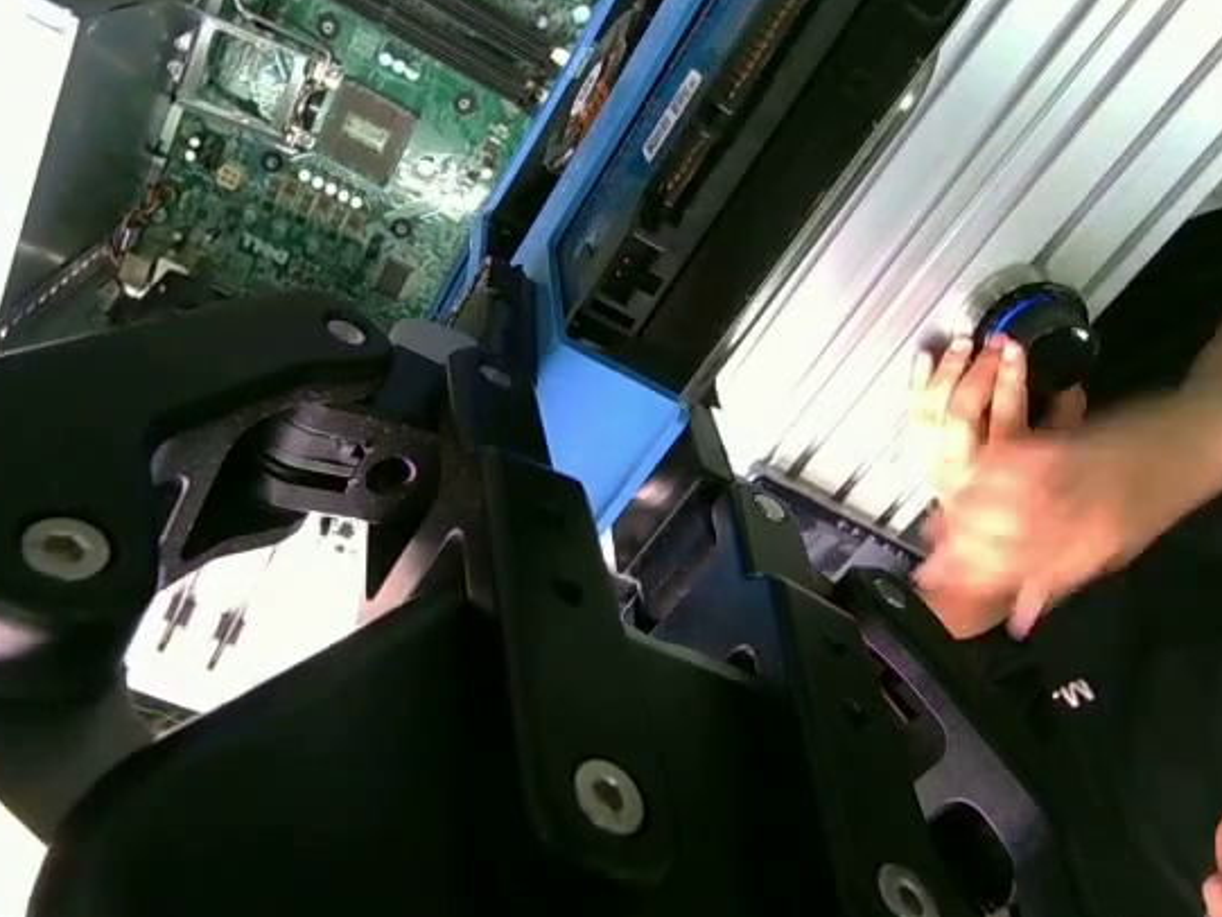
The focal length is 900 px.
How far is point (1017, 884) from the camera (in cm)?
9.1
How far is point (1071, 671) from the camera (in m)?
0.602
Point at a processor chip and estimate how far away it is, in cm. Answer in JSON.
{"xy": [369, 132], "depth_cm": 45.9}
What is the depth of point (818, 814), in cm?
7.4
